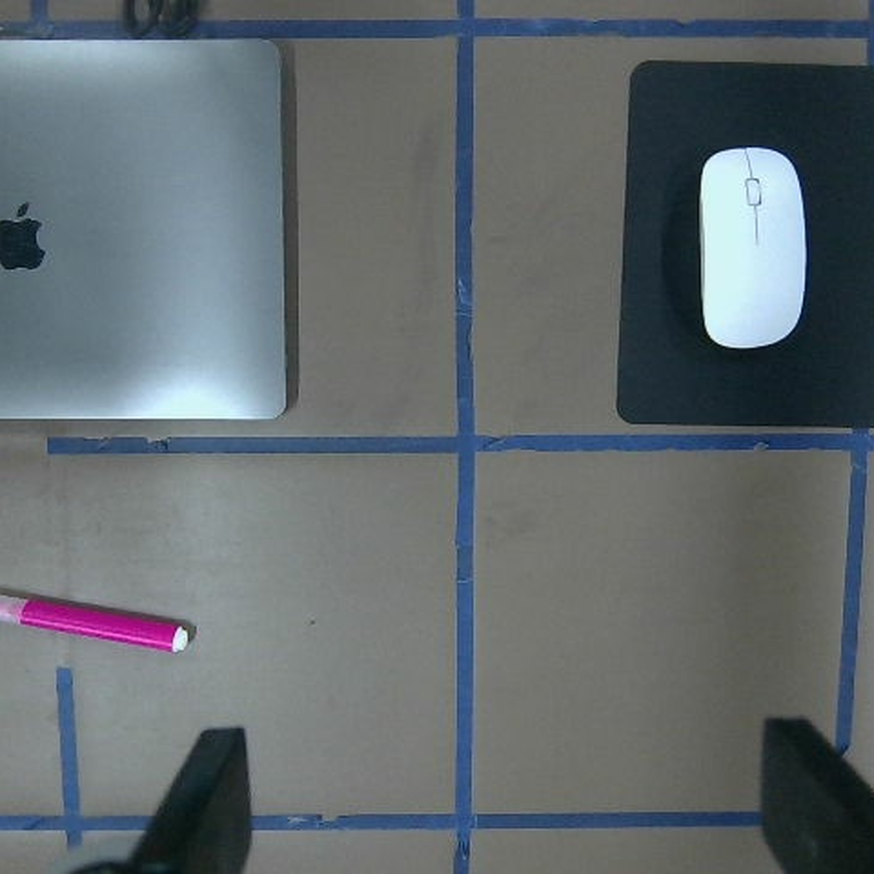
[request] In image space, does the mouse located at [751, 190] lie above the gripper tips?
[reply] Yes.
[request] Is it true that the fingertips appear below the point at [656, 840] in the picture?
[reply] No.
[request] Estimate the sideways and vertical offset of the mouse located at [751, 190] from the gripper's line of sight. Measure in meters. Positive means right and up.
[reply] [0.157, 0.162]
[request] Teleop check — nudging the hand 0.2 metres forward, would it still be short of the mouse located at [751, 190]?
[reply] Yes.
